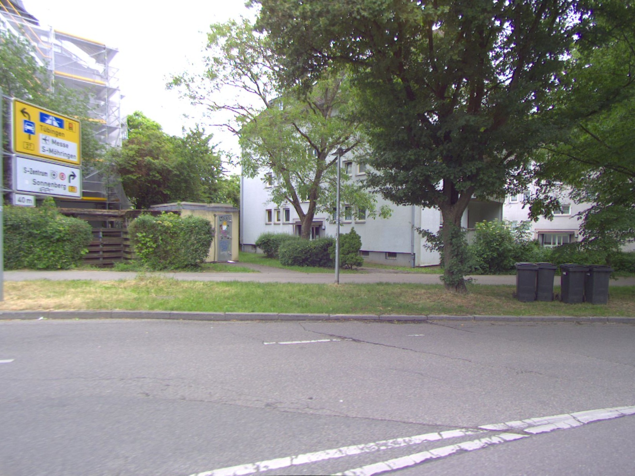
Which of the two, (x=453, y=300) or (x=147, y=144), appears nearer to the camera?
(x=453, y=300)

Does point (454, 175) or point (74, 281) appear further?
point (74, 281)

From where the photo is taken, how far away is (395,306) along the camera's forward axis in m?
8.21

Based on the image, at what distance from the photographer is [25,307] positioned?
272 inches

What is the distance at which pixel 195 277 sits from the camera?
36.4ft

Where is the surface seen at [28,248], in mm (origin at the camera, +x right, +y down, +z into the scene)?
(-9855, 345, 13143)

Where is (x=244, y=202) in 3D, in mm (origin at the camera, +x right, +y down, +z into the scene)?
(-6183, -2884, 32980)

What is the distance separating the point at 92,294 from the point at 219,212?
11.8 meters

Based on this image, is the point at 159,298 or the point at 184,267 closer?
the point at 159,298

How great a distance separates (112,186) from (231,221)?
24.3ft

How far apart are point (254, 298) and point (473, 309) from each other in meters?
4.74

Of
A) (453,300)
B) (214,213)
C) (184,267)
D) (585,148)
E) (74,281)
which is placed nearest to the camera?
(453,300)

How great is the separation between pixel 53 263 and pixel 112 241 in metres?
3.93

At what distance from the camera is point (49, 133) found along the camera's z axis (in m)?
8.16

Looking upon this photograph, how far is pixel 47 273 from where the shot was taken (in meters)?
11.6

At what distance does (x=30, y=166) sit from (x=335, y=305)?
6.72 m

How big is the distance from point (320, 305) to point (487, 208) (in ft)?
75.5

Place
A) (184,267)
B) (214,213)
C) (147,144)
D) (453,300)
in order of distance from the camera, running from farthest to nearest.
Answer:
1. (147,144)
2. (214,213)
3. (184,267)
4. (453,300)

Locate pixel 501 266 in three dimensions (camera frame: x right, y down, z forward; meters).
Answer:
(8.82, 1.34, 18.92)

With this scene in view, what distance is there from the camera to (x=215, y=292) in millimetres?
8802

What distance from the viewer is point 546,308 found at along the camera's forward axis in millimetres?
8612

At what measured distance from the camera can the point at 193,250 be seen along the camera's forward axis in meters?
14.7

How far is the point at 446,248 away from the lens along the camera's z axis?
9.39 meters
